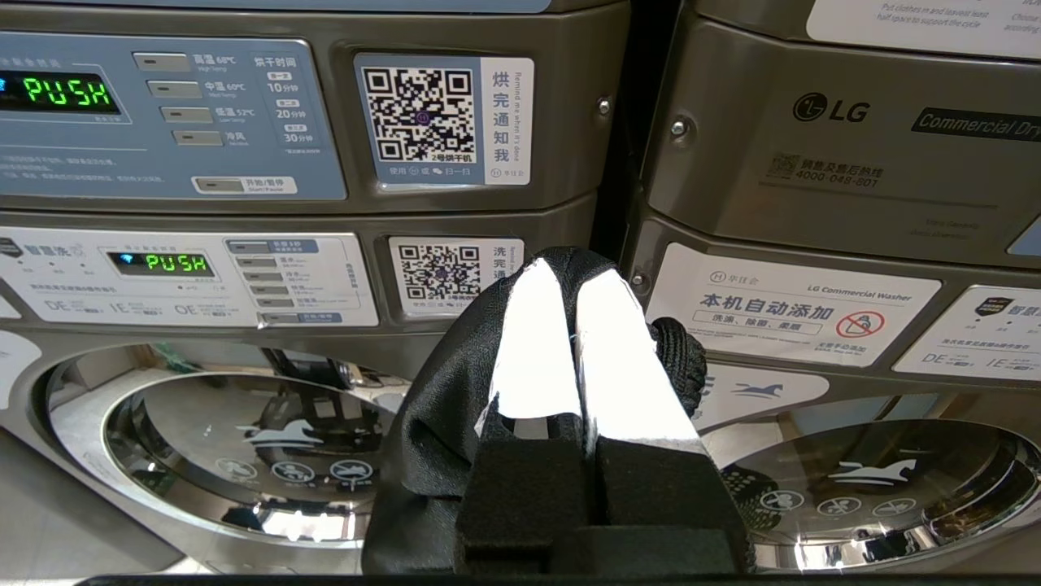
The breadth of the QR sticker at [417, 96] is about 6 centimetres.
